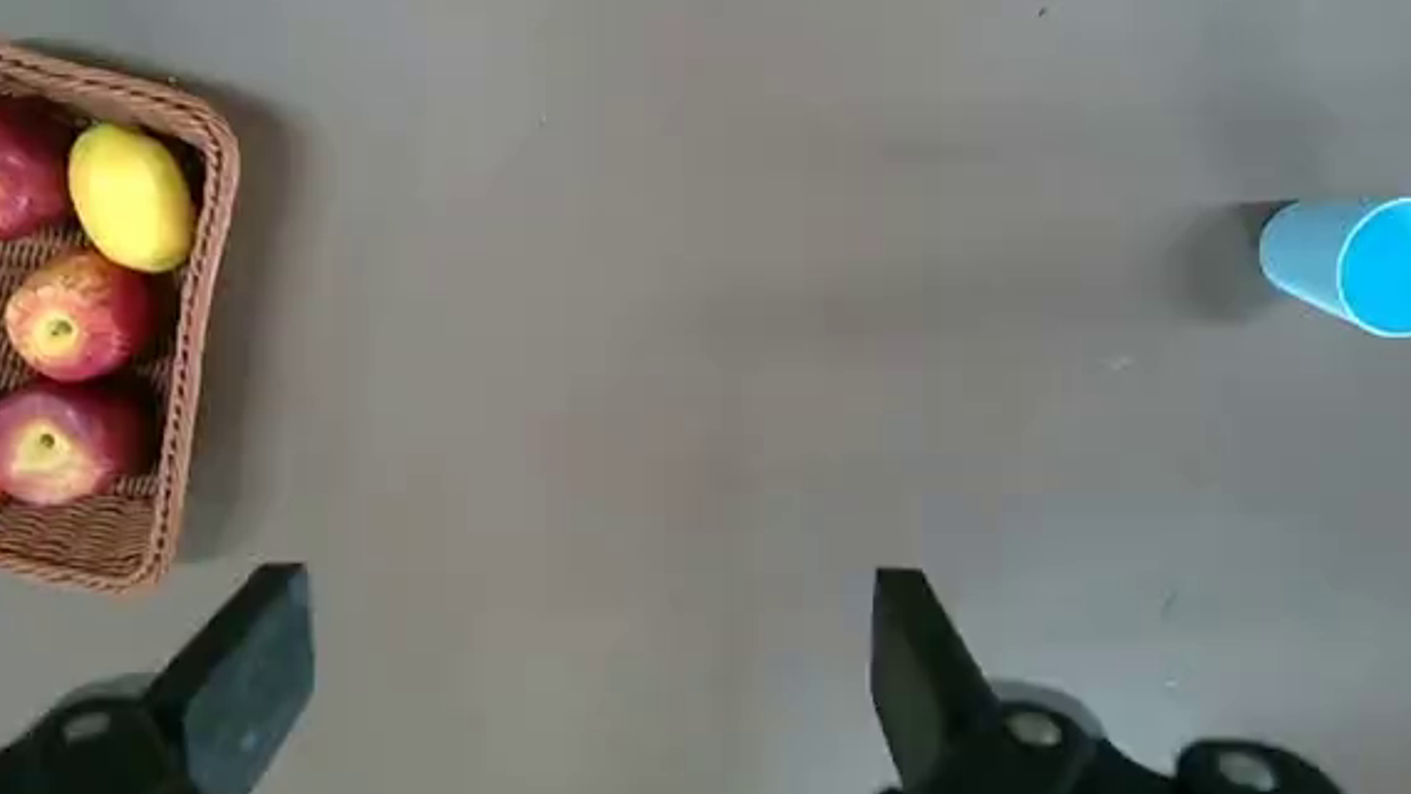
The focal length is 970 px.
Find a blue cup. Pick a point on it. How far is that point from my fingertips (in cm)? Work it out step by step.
Where the fingertips would meet: pixel (598, 581), depth ~ 15.6 cm
Blue cup: pixel (1357, 256), depth ~ 51.2 cm
Ahead = object depth - fingertip depth = 51.2 - 15.6 = 35.6 cm
Right of the fingertips ~ 38.9 cm
Down from the fingertips ~ -5.7 cm
Distance = sqrt(ahead**2 + right**2 + down**2) = sqrt(35.6**2 + 38.9**2 + (-5.7)**2) = 53.0 cm
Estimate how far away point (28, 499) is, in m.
0.596
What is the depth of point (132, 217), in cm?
52.7
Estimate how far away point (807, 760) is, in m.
0.656
